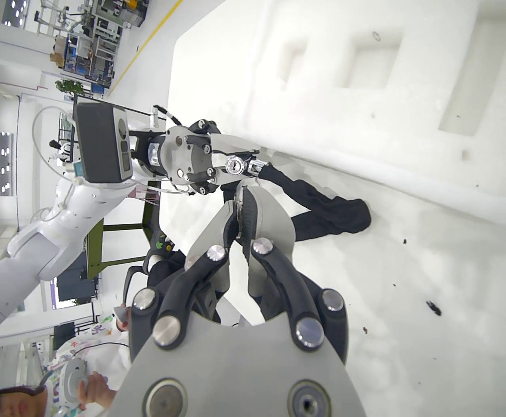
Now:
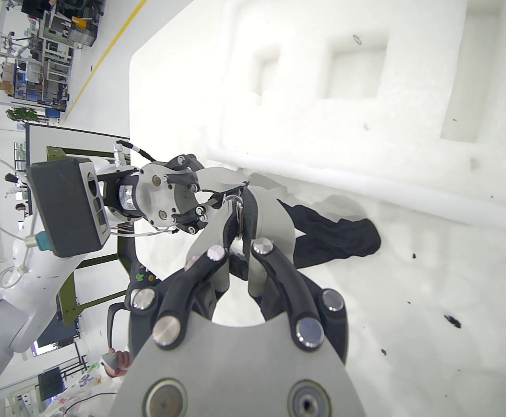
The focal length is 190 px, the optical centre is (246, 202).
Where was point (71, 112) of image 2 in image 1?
[115, 89]
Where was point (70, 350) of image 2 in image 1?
[86, 308]
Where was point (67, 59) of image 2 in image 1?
[115, 38]
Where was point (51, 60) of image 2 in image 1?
[101, 37]
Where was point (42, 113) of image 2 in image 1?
[88, 87]
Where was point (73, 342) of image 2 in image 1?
[90, 302]
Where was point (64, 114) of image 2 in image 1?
[108, 91]
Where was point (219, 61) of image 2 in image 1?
[253, 49]
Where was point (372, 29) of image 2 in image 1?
[390, 27]
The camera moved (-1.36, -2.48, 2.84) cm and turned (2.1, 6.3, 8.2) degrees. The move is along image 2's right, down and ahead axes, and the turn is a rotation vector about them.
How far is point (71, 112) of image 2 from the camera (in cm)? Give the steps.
Match in image 1: (115, 89)
Lens distortion: too large to triangulate
Depth ≈ 407.9 cm
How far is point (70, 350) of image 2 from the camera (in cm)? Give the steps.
Match in image 1: (86, 308)
Lens distortion: too large to triangulate
Depth ≈ 400.9 cm
